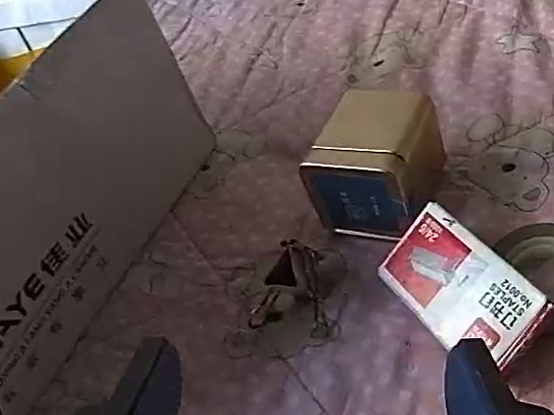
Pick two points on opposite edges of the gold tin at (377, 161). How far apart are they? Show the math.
True size: about 7.6 cm
Edge pixels: (332, 233), (422, 93)
Size in pixels = sqrt((422 - 332)^2 + (233 - 93)^2) = 166 px
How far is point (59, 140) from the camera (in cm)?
26.0
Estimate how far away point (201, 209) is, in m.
0.33
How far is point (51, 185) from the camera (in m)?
0.26
